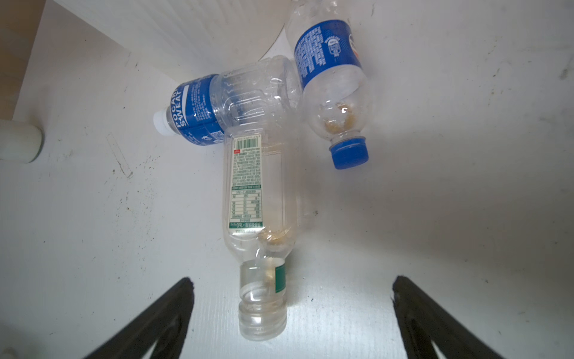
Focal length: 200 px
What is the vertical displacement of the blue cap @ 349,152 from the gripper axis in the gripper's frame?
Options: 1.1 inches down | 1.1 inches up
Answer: 1.1 inches up
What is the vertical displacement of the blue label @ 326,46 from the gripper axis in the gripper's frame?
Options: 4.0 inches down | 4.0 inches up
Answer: 4.0 inches up
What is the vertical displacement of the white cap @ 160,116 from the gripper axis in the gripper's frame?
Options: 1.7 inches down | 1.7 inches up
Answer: 1.7 inches up
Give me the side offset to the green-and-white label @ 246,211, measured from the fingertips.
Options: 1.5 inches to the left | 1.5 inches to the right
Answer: 1.5 inches to the left
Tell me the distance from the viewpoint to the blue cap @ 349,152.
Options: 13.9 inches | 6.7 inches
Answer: 6.7 inches
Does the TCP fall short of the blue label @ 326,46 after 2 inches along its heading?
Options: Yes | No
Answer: Yes
